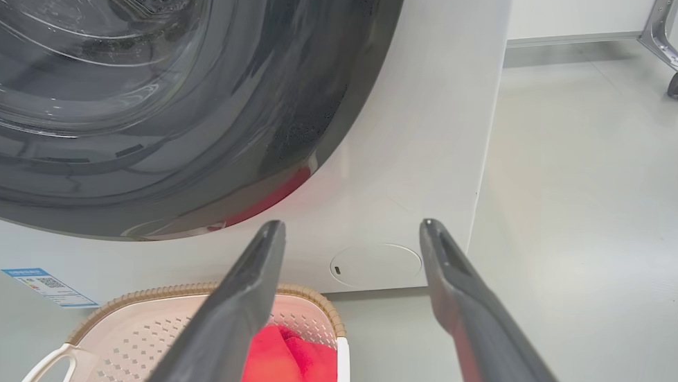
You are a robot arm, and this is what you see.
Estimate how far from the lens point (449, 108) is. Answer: ~26 cm.
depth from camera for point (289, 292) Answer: ~34 cm.
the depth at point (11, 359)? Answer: ~52 cm.
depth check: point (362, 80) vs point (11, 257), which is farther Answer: Point (11, 257).
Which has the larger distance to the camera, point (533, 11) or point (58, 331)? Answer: Point (533, 11).
